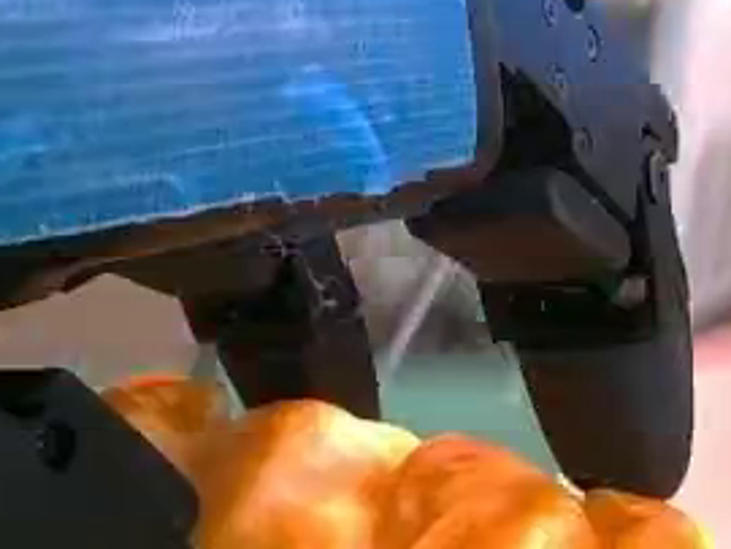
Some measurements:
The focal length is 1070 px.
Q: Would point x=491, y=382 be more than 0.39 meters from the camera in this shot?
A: yes
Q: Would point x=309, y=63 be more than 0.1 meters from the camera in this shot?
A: no
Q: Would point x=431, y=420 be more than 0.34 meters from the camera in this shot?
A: yes
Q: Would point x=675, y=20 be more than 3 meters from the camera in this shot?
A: no
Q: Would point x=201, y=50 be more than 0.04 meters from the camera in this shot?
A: yes
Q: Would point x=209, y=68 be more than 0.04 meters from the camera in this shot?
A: yes
